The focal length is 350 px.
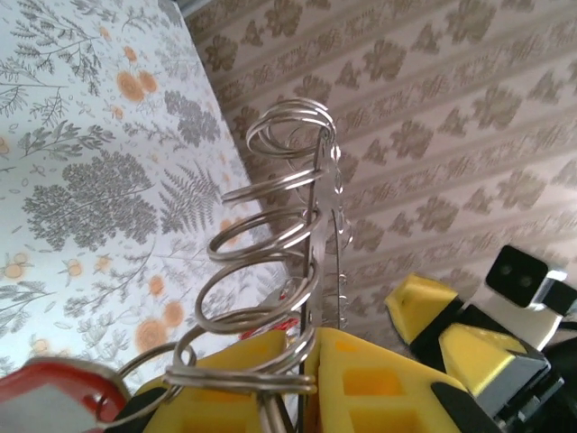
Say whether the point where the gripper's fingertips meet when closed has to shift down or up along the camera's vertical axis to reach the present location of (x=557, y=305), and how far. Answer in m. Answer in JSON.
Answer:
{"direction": "down", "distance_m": 0.030}

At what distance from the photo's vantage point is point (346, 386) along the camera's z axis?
0.231 feet

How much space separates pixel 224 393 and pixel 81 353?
0.967ft

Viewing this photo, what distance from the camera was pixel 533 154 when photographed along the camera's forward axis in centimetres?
56.0

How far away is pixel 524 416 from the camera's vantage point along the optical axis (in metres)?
0.233

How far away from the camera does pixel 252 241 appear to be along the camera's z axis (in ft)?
1.982

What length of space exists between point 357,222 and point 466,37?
0.352 metres

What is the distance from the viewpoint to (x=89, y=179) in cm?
34.9

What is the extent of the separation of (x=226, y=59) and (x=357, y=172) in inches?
13.11

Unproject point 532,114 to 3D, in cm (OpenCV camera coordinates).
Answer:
(37.8, -16.2, 54.6)

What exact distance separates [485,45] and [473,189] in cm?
22.8

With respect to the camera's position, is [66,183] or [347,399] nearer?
[347,399]

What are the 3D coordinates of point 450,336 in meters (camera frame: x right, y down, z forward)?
(0.098, 0.073, 0.214)

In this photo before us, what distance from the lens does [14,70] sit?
1.028ft

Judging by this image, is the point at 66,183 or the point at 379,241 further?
the point at 379,241

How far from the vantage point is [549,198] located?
0.570 meters

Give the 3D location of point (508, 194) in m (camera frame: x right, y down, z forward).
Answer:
(0.364, -0.038, 0.586)

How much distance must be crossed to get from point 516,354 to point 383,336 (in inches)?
21.34

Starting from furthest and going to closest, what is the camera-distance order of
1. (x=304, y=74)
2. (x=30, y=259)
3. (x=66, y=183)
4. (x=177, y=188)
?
(x=304, y=74), (x=177, y=188), (x=66, y=183), (x=30, y=259)

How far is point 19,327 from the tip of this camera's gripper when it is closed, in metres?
0.265

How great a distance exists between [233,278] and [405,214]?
0.335 metres

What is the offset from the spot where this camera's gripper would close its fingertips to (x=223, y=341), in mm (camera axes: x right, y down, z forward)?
(-91, 127, 362)

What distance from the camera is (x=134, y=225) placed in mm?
384

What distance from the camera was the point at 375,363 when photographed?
0.235ft

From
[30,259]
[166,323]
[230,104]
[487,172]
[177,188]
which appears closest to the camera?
[30,259]

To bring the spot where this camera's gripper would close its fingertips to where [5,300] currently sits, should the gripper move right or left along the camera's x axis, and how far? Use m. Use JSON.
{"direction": "left", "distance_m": 0.211}

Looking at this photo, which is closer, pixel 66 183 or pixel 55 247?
pixel 55 247
